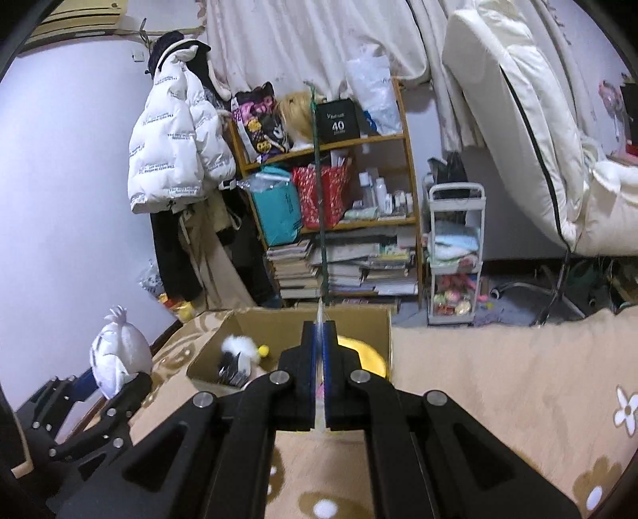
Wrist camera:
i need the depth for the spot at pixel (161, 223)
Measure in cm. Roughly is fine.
Somewhere near 91 centimeters.
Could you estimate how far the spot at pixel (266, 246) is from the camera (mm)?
1093 millimeters.
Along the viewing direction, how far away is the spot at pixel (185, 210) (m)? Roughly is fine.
Roughly 0.95 meters from the viewpoint.
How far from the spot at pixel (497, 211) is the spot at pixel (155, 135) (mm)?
About 1516 millimeters, straight-line.
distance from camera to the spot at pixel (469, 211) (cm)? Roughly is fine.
I'd say 89 centimeters.
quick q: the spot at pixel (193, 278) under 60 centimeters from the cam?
No.
